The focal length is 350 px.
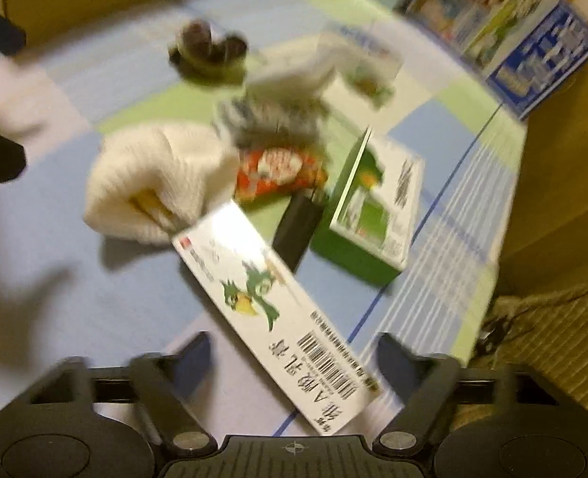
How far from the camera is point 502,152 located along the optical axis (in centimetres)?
40.6

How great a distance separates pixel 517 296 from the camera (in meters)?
0.83

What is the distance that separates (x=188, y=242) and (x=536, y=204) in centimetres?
76.7

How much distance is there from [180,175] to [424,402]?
0.464 ft

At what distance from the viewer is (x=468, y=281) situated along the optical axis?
0.27 m

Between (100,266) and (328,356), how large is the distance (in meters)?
0.13

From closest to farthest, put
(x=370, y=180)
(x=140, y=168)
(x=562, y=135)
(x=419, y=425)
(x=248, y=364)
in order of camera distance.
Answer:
(x=419, y=425), (x=140, y=168), (x=248, y=364), (x=370, y=180), (x=562, y=135)

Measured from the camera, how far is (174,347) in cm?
16.8

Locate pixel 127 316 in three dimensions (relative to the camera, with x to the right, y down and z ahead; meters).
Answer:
(-0.086, 0.039, 0.165)

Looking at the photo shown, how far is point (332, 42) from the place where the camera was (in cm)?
32.7

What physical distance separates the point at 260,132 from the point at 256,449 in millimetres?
210

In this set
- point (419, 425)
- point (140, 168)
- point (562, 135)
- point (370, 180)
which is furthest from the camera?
point (562, 135)

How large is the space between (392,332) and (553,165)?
2.052 ft

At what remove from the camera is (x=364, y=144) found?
0.817 ft

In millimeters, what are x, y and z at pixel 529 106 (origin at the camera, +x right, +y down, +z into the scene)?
(388, -225, 460)

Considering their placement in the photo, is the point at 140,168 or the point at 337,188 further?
the point at 337,188

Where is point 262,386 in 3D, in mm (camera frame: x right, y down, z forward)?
(-17, 77, 175)

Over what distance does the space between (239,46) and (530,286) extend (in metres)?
0.90

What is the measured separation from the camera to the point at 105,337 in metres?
0.16

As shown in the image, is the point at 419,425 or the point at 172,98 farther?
the point at 172,98

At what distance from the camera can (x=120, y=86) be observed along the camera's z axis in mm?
232

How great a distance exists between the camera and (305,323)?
0.17 meters

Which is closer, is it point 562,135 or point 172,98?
point 172,98
